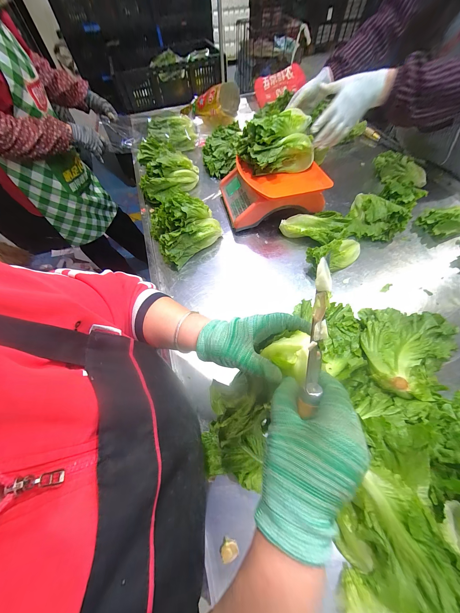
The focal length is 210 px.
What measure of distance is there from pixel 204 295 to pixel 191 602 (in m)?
0.474

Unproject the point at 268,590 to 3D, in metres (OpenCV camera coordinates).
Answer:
(0.025, 0.182, 0.133)

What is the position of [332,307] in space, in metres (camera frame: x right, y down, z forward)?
(0.234, 0.003, 0.477)

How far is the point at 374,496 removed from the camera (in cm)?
28.9

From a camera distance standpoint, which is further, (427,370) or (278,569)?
(427,370)

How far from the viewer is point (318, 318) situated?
0.490 ft

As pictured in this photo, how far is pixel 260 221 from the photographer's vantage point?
66.6cm

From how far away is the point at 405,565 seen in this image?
10.91 inches

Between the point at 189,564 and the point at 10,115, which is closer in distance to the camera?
the point at 189,564

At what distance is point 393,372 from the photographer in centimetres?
37.8

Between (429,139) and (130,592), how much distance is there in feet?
3.915

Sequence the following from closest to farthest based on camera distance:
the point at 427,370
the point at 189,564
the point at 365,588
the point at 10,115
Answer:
the point at 189,564 < the point at 365,588 < the point at 427,370 < the point at 10,115

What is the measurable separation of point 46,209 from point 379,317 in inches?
50.43

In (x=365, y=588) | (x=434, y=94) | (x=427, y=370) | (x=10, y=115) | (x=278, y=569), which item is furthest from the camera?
(x=10, y=115)

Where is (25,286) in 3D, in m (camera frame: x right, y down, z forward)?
(-0.173, -0.017, 0.176)

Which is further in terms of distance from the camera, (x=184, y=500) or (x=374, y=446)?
(x=374, y=446)

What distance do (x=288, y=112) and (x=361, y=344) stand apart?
2.044 ft

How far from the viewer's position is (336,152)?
3.192 ft

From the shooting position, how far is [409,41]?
23.76 inches

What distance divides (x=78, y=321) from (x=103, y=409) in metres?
0.084

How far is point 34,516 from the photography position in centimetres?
12.9

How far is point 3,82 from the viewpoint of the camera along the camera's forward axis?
2.052ft

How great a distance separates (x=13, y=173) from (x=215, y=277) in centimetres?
89.4
